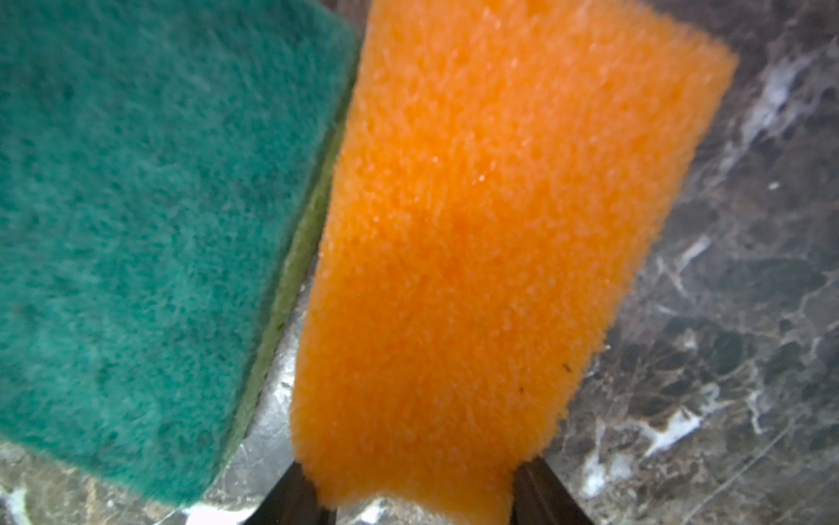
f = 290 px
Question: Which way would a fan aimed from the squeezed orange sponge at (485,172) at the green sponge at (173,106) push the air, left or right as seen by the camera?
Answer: Left

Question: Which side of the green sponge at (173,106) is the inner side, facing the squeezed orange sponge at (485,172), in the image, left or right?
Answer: Right

